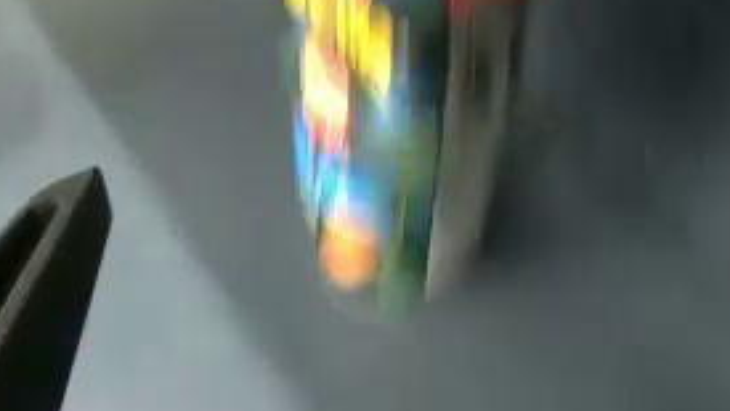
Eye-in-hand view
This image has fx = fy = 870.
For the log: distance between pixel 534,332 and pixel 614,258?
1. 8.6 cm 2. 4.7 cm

2

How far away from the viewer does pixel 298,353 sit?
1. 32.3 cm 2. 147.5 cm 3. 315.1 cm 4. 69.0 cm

1

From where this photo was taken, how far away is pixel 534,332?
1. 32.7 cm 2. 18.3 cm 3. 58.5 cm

1

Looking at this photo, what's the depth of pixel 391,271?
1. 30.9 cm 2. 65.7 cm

1

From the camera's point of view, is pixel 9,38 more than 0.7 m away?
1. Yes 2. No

2

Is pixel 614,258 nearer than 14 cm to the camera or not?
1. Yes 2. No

2

